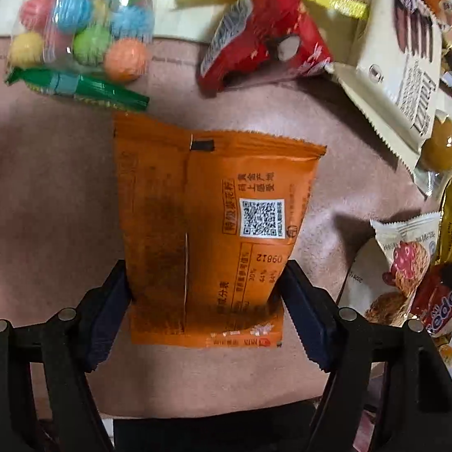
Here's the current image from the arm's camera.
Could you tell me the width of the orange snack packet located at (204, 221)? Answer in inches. About 2.4 in across.
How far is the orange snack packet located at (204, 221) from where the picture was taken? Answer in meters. Roughly 0.083 m.
